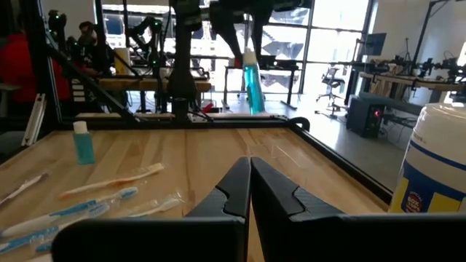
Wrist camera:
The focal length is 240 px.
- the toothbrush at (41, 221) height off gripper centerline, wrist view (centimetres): 17.8 down
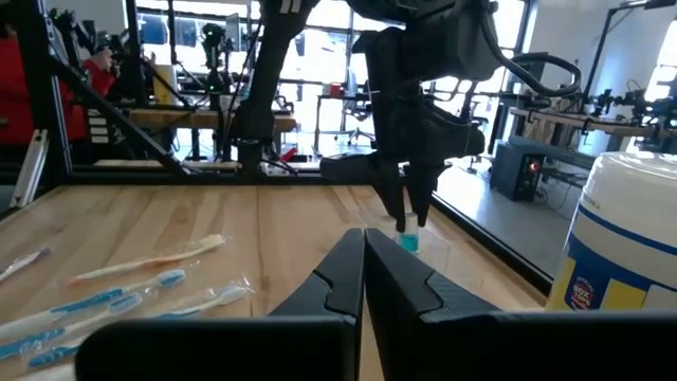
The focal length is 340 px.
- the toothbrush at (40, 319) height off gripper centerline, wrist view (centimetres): 17.0 down
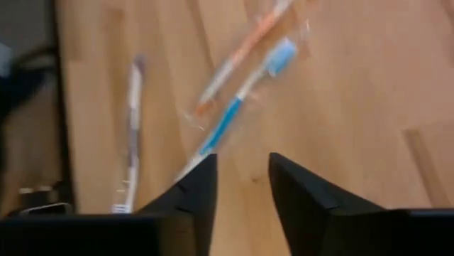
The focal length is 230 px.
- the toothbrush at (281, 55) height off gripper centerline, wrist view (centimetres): 4.2 up
